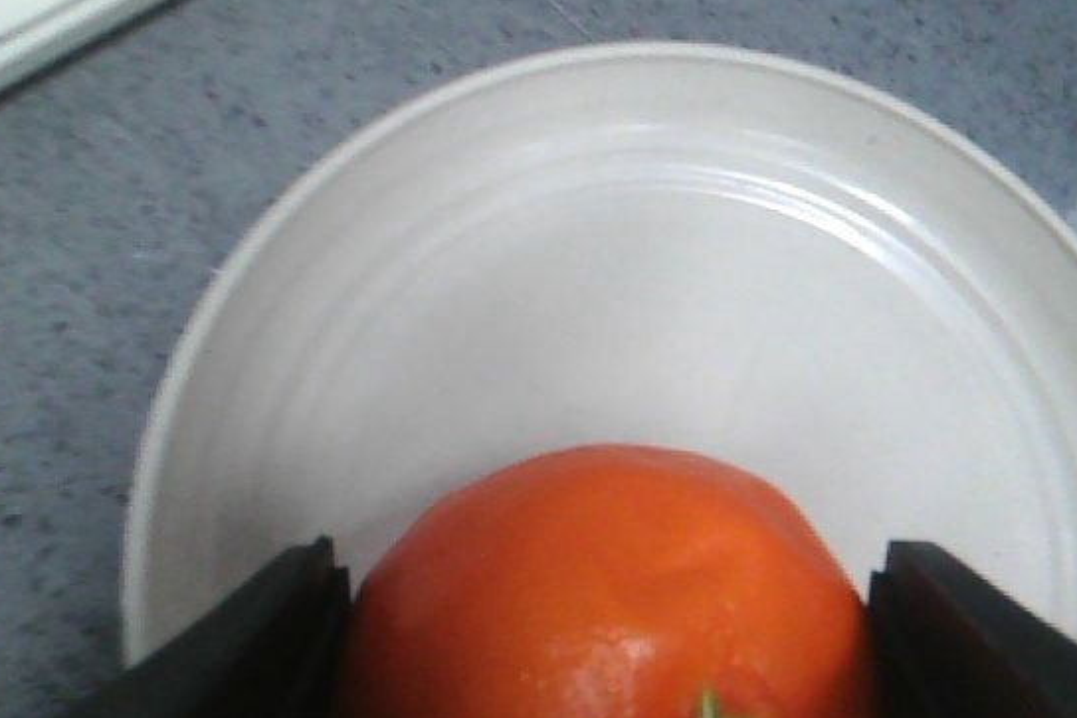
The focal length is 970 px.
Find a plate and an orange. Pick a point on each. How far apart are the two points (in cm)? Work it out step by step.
Plate: at (767, 289), depth ≈ 22.0 cm
Orange: at (608, 675), depth ≈ 8.8 cm
Difference across the image ≈ 6.0 cm
Depth difference = 22.0 − 8.8 = 13.2 cm
Distance = √(difference across the image² + depth difference²) = √(6.0² + 13.2²) = 14.5 cm
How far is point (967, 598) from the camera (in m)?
0.09
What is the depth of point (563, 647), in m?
0.09
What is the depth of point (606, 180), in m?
0.21
